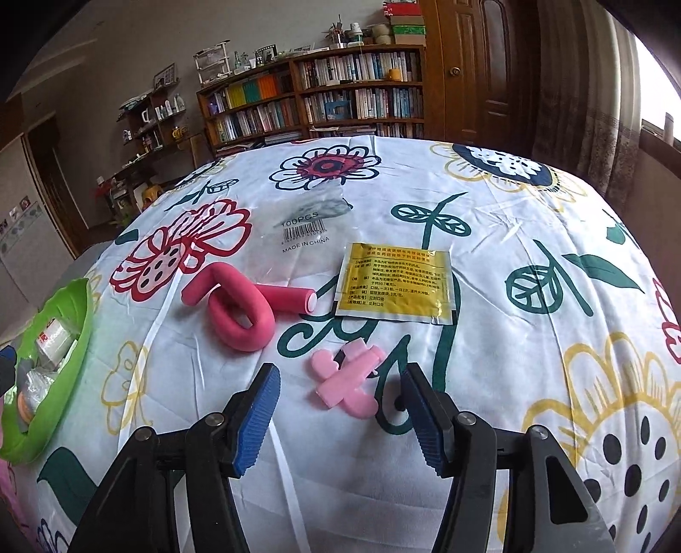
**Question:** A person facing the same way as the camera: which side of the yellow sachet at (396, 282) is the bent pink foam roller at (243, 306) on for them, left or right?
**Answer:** left

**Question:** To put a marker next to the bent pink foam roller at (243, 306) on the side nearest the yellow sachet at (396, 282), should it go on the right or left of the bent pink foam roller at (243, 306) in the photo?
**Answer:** right

